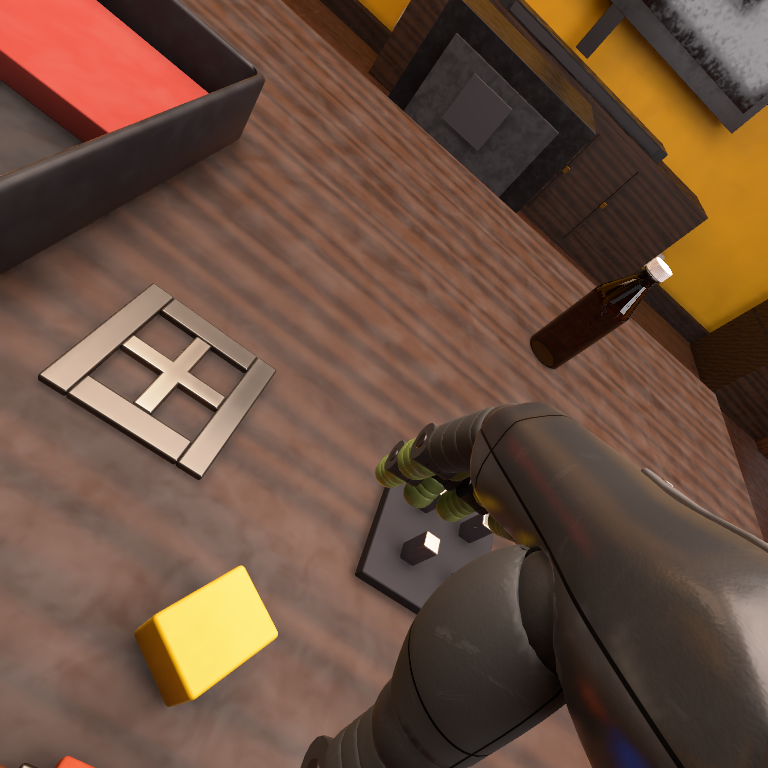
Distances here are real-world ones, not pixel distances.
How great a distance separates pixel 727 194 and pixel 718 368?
4.015 feet

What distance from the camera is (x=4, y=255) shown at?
0.359 metres

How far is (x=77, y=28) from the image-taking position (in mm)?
518

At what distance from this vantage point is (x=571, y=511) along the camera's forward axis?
9.2 centimetres

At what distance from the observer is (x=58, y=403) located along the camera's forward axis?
0.352 metres

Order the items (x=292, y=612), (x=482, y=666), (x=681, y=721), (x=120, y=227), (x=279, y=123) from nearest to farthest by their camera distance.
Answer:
(x=681, y=721) < (x=482, y=666) < (x=292, y=612) < (x=120, y=227) < (x=279, y=123)

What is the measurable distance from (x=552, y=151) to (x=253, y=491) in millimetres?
2114

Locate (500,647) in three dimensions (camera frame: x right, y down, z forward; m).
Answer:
(0.021, 0.047, 0.088)

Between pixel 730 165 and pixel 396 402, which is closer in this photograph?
pixel 396 402

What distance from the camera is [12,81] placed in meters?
0.459

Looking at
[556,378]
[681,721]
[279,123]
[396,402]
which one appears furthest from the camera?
[556,378]

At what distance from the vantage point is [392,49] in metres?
2.987

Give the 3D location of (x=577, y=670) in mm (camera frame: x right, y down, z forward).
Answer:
(29, 43, 74)

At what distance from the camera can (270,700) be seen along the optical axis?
331mm

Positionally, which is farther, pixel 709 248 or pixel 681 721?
pixel 709 248

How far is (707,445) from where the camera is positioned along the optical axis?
1.047 metres

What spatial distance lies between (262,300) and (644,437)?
72.2cm

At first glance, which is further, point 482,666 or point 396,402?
point 396,402

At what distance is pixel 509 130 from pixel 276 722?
2.164 m

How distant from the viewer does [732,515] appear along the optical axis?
931 mm

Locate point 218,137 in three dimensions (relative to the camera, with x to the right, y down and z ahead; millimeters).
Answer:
(-191, -285, 573)

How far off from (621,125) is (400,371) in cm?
315.7

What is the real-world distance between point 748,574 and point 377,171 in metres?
0.855
